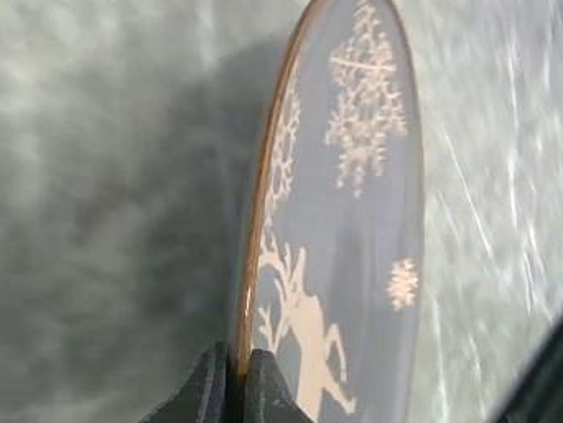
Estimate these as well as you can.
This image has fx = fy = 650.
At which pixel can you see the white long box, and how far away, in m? I can't find the white long box in this picture.
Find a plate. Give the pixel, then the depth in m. (349, 199), 0.246 m
